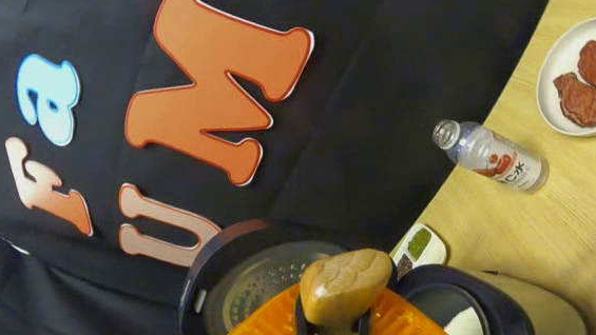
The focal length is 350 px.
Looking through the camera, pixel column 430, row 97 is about 598 mm away.
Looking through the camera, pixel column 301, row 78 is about 593 mm away.
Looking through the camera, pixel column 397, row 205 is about 732 mm away.
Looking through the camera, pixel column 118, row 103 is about 633 mm away.
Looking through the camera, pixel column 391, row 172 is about 687 mm away.
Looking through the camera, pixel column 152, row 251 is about 883 mm away.
